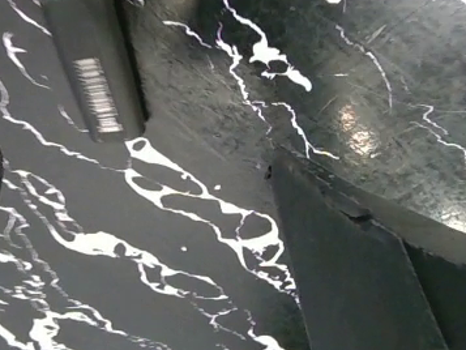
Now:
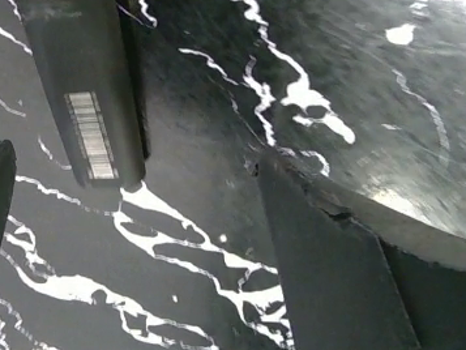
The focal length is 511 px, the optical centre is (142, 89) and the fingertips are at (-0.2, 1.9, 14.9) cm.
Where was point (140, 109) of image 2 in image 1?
[137, 75]
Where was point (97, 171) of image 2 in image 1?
[105, 127]
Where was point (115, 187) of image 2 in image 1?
[121, 141]
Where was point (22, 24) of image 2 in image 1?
[42, 10]
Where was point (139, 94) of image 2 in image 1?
[135, 62]
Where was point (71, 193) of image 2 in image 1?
[89, 154]
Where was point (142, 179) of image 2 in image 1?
[144, 135]
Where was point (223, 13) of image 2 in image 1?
out of view
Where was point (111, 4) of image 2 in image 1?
out of view
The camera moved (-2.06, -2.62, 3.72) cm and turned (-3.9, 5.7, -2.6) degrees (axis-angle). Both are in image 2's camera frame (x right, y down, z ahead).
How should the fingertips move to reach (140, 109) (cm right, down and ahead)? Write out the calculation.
In image 1: (137, 75)
Lens distortion: small
Without the rotation = (137, 75) rotated by (3.9, -5.7, 2.6) degrees = (87, 38)
Parallax in y = 38 - 109 = -71 px
Pixels from centre = 38 - 89 = -51 px
Depth = (focal length × move down - pixels from centre × move ahead) / parallax = (511 × (-2.62) - (-51) × 3.72) / (-71) = (-1338.82 - (-189.72)) / (-71) = -1149.1 / (-71) = 16.2 cm
Right of the camera = (x - centre x) × depth / focal length = (140 - 142) × 16.2 / 511 = -0.1 cm
Down from the camera = (y - centre y) × depth / focal length = (109 - 89) × 16.2 / 511 = 0.6 cm
From the fingertips = (right, down, depth) - fingertips = (-0.1, 0.6, 16.2) - (-0.2, 1.9, 14.9) = (0.1, -1.3, 1.3) cm
Between the fingers? no
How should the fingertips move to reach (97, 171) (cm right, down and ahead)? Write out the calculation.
In image 1: (105, 127)
Lens distortion: small
Without the rotation = (105, 127) rotated by (3.9, -5.7, 2.6) degrees = (53, 89)
Parallax in y = 89 - 171 = -82 px
Pixels from centre = 89 - 89 = 0 px
Depth = (focal length × move down - pixels from centre × move ahead) / parallax = (511 × (-2.62) - 0 × 3.72) / (-82) = (-1338.82 - 0) / (-82) = -1338.82 / (-82) = 16.3 cm
Right of the camera = (x - centre x) × depth / focal length = (97 - 142) × 16.3 / 511 = -1.4 cm
Down from the camera = (y - centre y) × depth / focal length = (171 - 89) × 16.3 / 511 = 2.6 cm
From the fingertips = (right, down, depth) - fingertips = (-1.4, 2.6, 16.3) - (-0.2, 1.9, 14.9) = (-1.2, 0.7, 1.4) cm
Between the fingers? maybe
